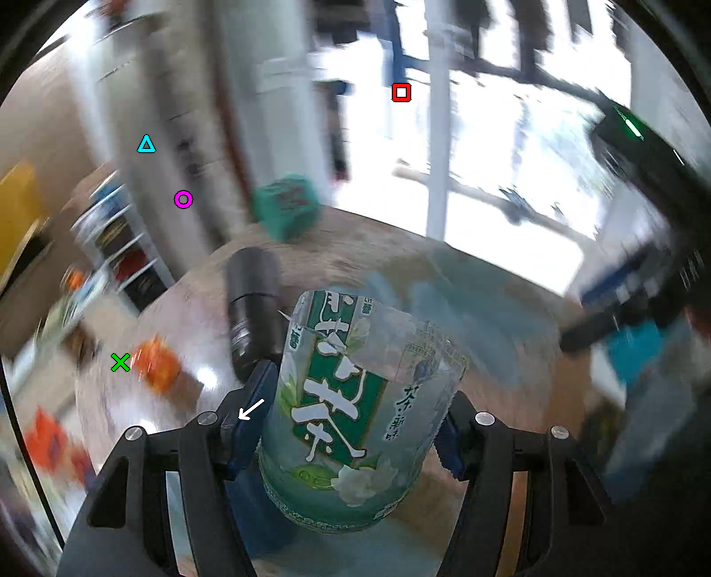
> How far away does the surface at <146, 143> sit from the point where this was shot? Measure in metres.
0.929 m
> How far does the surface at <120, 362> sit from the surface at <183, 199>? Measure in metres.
1.236 m
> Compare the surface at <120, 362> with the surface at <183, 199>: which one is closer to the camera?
the surface at <120, 362>
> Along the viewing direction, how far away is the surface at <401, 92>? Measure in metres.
1.927 m
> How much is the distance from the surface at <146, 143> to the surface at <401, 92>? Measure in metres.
2.078 m
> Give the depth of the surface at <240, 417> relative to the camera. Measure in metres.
0.075 m
